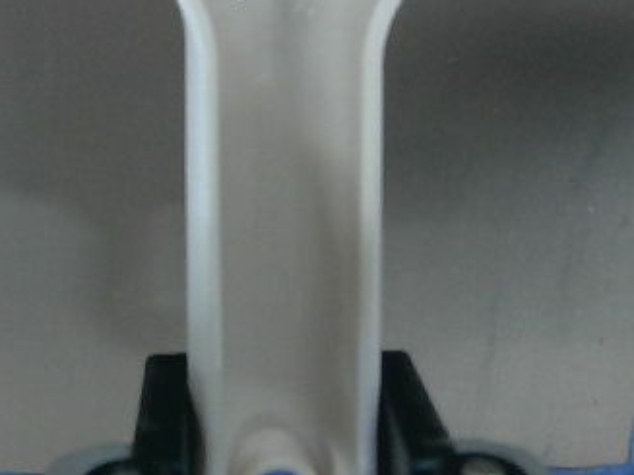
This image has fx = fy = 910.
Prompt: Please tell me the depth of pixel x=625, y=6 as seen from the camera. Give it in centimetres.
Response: 22.0 centimeters

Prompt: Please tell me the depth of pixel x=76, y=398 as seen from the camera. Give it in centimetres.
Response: 23.1 centimeters

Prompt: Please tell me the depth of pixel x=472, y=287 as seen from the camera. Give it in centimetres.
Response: 24.0 centimeters

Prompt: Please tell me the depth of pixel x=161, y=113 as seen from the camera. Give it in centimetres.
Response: 20.8 centimeters

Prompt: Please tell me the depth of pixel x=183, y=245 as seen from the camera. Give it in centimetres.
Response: 22.1 centimeters

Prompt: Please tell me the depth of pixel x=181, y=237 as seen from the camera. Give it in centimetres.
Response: 22.0 centimeters

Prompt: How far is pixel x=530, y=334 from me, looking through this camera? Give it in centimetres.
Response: 24.8 centimeters

